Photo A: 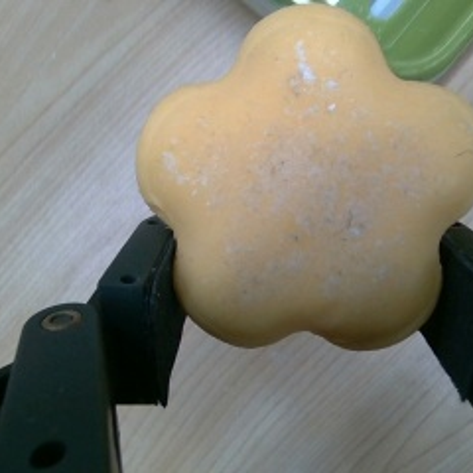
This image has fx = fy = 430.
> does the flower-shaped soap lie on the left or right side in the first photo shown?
right
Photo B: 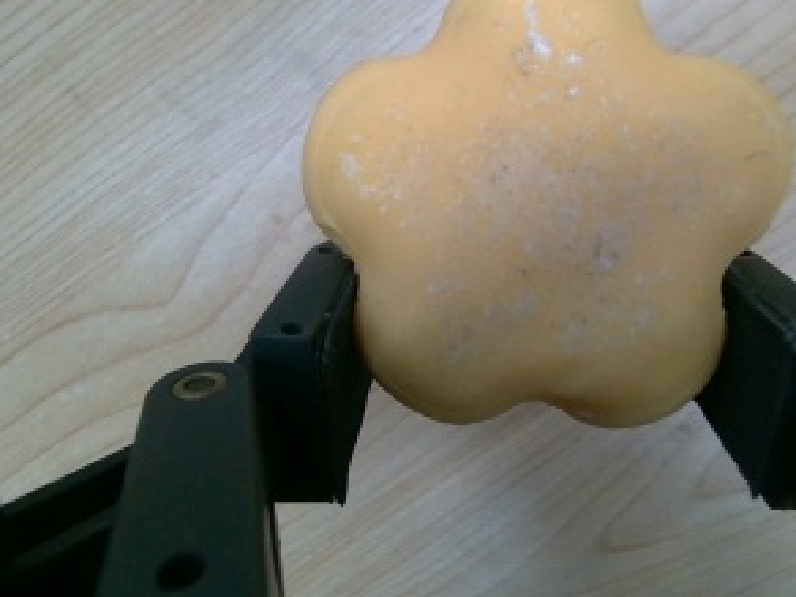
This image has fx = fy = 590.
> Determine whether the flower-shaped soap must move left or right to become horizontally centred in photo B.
left
